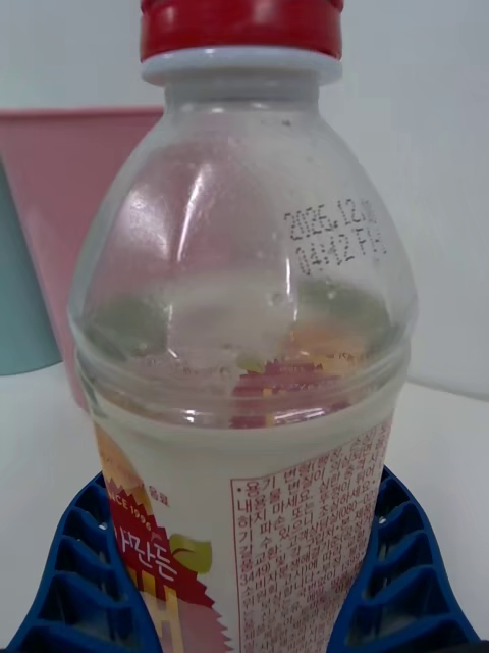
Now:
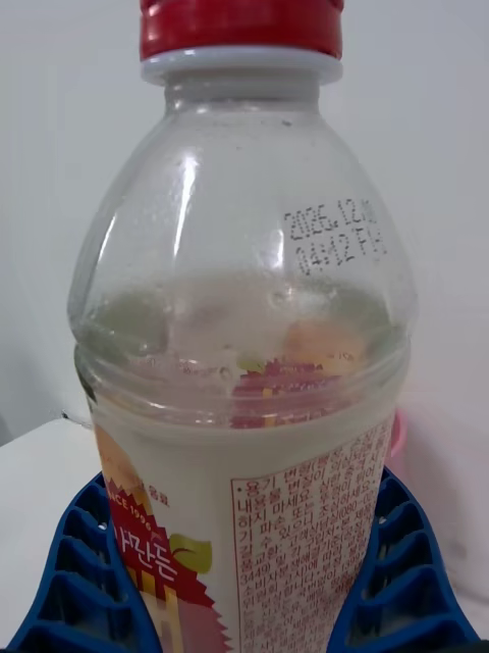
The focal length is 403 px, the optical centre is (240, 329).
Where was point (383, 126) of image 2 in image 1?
out of view
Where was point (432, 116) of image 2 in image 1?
out of view
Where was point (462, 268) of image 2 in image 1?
out of view
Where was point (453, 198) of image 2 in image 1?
out of view
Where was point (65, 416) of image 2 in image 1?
out of view
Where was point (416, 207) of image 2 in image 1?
out of view
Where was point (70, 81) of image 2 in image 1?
out of view
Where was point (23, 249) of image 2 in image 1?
out of view
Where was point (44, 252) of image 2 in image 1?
out of view
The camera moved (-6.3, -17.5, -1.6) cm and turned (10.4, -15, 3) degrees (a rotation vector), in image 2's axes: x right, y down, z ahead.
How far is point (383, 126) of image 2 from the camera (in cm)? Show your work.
In image 1: out of view, so can't triangulate
Depth by eye ≈ 30.2 cm
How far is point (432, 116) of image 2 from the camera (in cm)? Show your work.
In image 1: out of view, so can't triangulate
Depth by eye ≈ 28.1 cm
